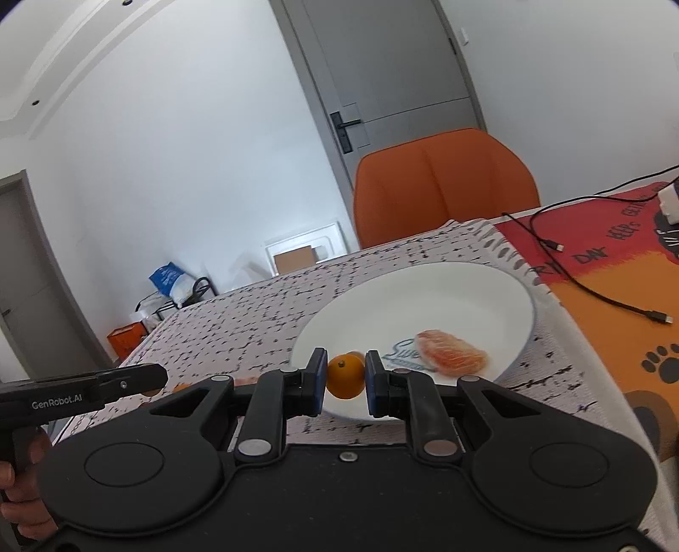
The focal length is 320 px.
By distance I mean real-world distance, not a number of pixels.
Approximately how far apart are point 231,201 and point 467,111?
145.2 centimetres

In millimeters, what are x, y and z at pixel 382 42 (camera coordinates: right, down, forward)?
(182, -1270, 1336)

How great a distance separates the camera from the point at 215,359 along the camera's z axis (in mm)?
368

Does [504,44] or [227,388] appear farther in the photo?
[504,44]

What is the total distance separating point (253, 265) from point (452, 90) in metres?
1.569

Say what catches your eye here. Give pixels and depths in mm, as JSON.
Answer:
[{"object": "plate", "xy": [424, 292], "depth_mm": 320}, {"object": "peeled orange segment", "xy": [452, 354], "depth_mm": 218}]

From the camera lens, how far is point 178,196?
5.806 feet

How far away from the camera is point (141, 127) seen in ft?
5.162

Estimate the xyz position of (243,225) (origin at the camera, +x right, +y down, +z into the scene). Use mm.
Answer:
(-637, -332, 1831)

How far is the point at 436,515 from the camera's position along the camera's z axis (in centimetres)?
3.9

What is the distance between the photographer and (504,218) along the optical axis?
0.485 metres

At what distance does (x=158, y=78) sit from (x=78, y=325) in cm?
208.2

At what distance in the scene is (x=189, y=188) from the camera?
174.7 centimetres

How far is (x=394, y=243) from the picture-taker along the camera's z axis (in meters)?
0.543

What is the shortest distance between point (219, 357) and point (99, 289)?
2.619m

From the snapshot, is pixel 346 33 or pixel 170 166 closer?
pixel 346 33

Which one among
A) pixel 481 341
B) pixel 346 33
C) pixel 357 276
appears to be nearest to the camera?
pixel 481 341

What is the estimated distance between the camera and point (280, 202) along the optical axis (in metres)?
1.761
